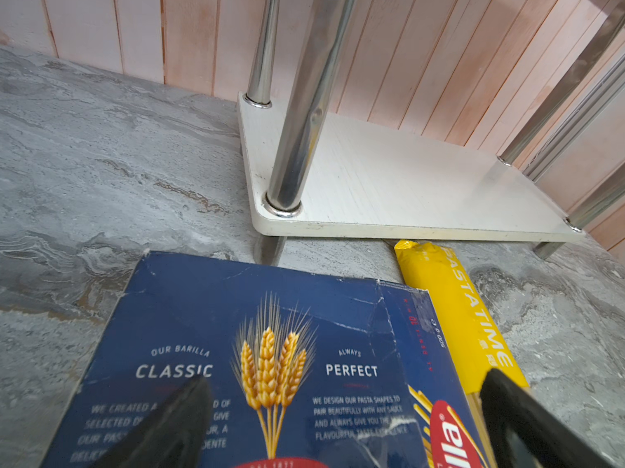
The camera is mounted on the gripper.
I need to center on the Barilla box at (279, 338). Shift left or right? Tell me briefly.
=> Going by the photo, left.
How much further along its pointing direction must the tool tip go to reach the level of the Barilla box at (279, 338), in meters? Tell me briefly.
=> 0.036 m forward.
